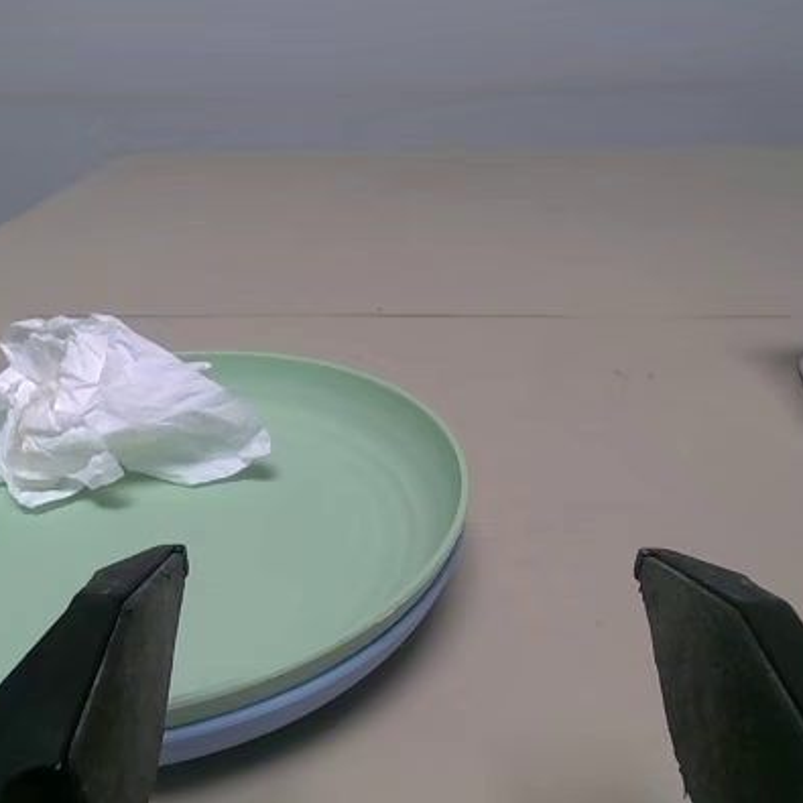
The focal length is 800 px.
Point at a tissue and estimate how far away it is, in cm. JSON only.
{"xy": [102, 407], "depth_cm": 24.8}
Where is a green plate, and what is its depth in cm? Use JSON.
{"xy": [297, 521], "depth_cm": 23.9}
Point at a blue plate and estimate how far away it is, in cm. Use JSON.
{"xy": [196, 730], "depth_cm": 15.8}
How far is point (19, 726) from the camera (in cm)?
7.8
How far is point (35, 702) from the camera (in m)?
0.081
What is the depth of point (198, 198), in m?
0.750
